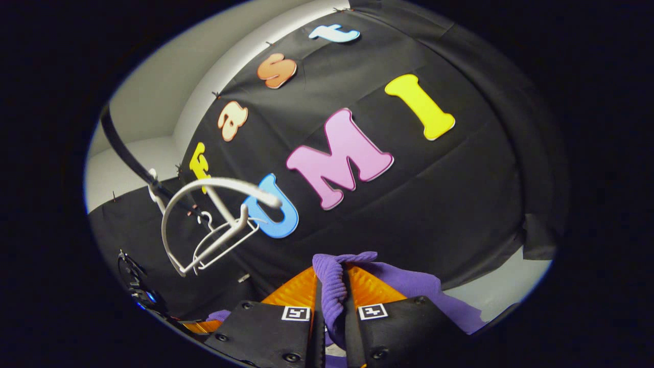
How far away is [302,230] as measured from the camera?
0.666m

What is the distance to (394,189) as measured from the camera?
524 millimetres

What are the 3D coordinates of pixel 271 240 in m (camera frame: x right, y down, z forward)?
(-0.284, 0.294, 0.741)

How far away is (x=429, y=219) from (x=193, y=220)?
1394mm

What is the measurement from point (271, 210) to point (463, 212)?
0.792 m

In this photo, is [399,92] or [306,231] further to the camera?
[306,231]

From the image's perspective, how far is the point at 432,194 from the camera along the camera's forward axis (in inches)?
19.16

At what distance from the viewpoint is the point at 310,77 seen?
525 mm

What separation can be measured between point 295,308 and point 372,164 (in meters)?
0.520

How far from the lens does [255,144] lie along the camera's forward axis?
0.656m

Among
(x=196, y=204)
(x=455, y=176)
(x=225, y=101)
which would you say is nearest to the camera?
(x=455, y=176)

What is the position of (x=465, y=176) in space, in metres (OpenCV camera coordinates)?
(0.492, -0.049, 0.436)

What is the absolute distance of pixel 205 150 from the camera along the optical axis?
0.777m

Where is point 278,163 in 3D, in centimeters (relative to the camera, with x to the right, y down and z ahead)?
(-20.4, -11.4, 63.7)

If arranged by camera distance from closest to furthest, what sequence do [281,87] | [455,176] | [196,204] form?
[455,176] → [281,87] → [196,204]

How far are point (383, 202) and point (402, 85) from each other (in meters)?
0.500

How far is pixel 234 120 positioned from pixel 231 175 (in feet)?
1.055

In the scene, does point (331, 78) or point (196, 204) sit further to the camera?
point (196, 204)

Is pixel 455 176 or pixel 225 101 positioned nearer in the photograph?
pixel 455 176

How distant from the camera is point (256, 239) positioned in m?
0.776

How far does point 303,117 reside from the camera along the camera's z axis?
0.568 meters

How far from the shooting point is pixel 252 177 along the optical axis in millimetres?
691

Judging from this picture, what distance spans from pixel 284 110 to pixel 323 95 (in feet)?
0.573
